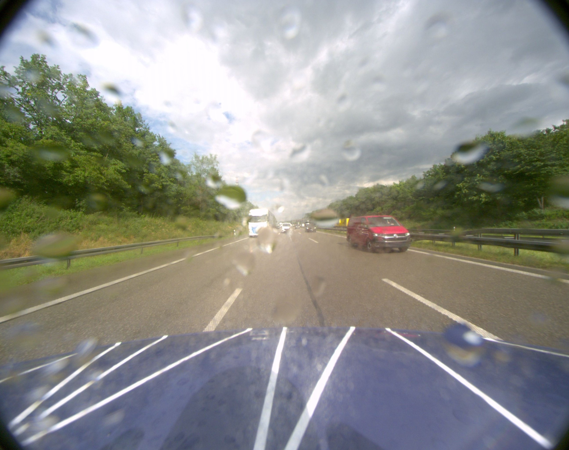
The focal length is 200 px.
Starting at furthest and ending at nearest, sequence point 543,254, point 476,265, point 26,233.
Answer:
point 26,233, point 476,265, point 543,254

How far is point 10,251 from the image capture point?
8.88m

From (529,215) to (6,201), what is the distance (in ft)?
171

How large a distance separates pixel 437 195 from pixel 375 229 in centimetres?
6020

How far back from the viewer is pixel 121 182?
16.7 m

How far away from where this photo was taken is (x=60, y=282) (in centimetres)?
676

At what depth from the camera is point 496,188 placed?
33270mm

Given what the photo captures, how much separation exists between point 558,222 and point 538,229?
1894mm

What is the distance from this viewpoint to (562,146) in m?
25.0

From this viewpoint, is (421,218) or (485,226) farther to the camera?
(421,218)

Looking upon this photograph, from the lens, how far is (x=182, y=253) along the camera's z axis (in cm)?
1332

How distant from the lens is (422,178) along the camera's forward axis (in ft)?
205

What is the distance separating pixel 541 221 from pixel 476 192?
807 cm

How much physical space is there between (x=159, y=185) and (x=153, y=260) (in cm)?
1383

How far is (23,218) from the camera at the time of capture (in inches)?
416

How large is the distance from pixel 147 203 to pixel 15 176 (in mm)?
14767

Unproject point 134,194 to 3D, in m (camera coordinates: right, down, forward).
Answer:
(-15.66, -3.35, 20.67)

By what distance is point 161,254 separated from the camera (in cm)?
1296

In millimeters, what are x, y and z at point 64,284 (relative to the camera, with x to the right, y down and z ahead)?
(-7160, 1847, 6469)

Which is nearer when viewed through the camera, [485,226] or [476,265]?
[476,265]

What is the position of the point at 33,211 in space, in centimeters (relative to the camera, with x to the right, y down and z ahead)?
(-1416, -88, 1123)

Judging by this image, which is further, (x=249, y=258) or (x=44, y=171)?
(x=44, y=171)

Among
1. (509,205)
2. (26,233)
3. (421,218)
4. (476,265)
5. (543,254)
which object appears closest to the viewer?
(543,254)
